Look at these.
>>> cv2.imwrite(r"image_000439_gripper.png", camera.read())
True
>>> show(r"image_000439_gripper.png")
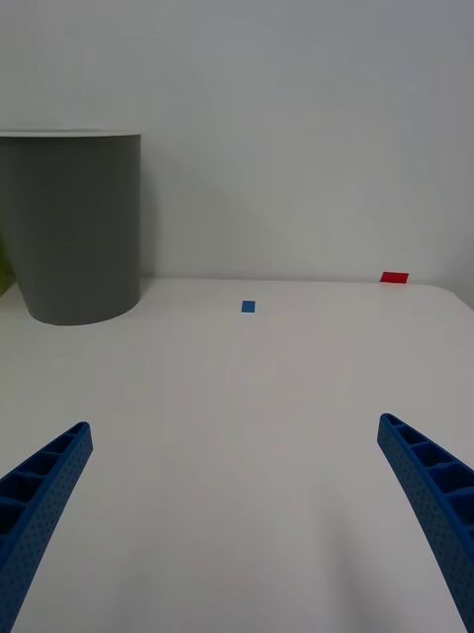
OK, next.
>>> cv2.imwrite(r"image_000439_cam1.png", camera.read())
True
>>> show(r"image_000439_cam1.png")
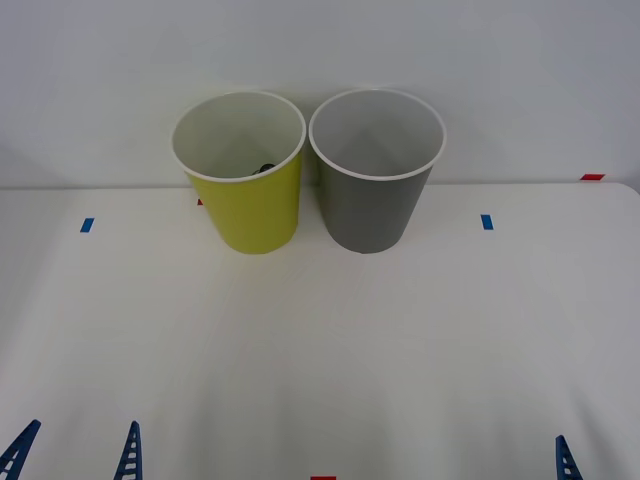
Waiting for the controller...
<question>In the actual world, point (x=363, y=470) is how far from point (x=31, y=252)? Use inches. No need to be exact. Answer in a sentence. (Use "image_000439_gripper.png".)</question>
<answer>Measured point to point, point (x=363, y=470) and point (x=31, y=252) are 17 in apart.</answer>
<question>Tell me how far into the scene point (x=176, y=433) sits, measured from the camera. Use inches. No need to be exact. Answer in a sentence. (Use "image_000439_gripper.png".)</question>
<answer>Measured from the camera, point (x=176, y=433) is 13 in away.</answer>
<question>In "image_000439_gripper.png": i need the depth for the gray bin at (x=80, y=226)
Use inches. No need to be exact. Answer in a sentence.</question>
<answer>In camera coordinates, the gray bin at (x=80, y=226) has a depth of 18 in.</answer>
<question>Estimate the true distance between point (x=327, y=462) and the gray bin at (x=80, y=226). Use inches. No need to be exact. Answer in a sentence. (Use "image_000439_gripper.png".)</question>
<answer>Measured point to point, point (x=327, y=462) and the gray bin at (x=80, y=226) are 14 in apart.</answer>
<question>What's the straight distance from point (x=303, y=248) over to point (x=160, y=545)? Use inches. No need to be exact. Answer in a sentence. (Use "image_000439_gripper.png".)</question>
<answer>The vector from point (x=303, y=248) to point (x=160, y=545) has a length of 20 in.</answer>
